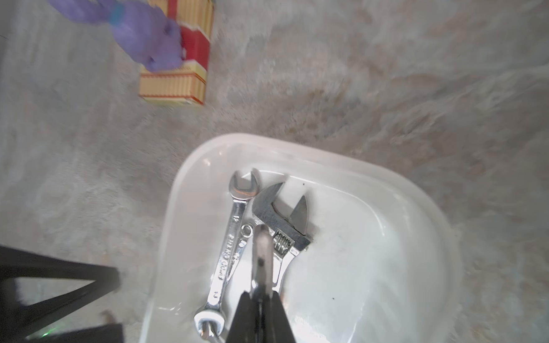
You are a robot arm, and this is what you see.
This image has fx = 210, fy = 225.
foreground pick, point (226,183) vs point (100,104): point (226,183)
viewer distance to point (368,154) (m): 0.170
point (100,104) distance from point (260,77) (m): 0.214
camera-to-point (323,315) distance (m): 0.175
point (141,313) depth value (m): 0.235
distance from camera to point (260,77) (m): 0.194
point (221,109) distance to camera (m): 0.206
point (141,313) to point (368,154) straight line (m): 0.293
